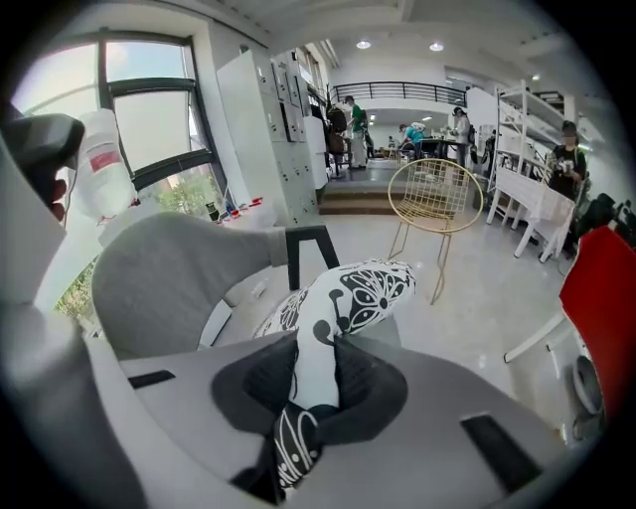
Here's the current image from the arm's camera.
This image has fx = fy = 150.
i need the depth for the spot at [368, 242]
Roughly is fine. 1.4 m
Please report the distance between the lens and the spot at [350, 215]. Roughly is fine. 1.9 m
Depth estimate for the spot at [334, 182], please. Roughly is fine. 2.4 m
Given the spot at [264, 153] and the spot at [260, 185], return the one farther from the camera. the spot at [260, 185]
Is the spot at [321, 185] more in the foreground than the spot at [381, 125]? Write 1 for yes and 0 for no. 1
how far is it the spot at [350, 215] to the spot at [381, 125]
Roughly is fine. 6.5 m
